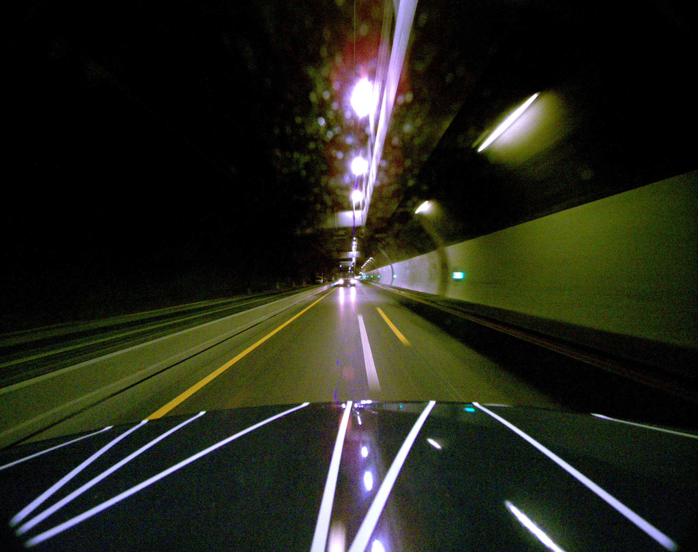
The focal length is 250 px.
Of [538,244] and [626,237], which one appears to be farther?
[538,244]

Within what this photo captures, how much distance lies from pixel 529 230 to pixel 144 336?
1262 cm

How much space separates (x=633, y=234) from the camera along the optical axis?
5.06 m

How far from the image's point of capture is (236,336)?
22.3 ft

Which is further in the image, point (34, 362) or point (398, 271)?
point (398, 271)

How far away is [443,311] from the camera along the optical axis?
10.4m

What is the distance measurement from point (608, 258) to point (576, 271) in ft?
2.87

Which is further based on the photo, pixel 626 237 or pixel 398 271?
pixel 398 271

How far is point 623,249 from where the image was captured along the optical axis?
5263mm

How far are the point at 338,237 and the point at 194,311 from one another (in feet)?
44.7

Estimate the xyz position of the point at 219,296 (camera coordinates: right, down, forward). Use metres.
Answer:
(-10.63, 1.39, 19.86)

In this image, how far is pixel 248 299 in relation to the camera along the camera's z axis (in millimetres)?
20258

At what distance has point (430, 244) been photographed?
666 inches

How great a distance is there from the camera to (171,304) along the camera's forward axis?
47.9 feet

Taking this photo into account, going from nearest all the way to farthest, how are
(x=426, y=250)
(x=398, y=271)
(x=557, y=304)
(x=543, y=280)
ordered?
(x=557, y=304) < (x=543, y=280) < (x=426, y=250) < (x=398, y=271)

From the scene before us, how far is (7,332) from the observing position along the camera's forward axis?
301 inches

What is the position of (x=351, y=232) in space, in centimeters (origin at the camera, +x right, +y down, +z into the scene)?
(8, -397, 2108)

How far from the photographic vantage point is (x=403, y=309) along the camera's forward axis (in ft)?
37.8

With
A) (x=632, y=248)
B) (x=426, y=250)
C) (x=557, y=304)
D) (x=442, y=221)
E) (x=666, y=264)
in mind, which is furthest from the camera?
(x=426, y=250)

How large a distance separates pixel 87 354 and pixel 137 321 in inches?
207

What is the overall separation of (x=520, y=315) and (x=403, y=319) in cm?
383

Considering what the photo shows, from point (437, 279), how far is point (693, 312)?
12.8 meters

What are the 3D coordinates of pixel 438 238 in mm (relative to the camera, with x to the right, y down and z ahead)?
(5441, -2452, 15173)
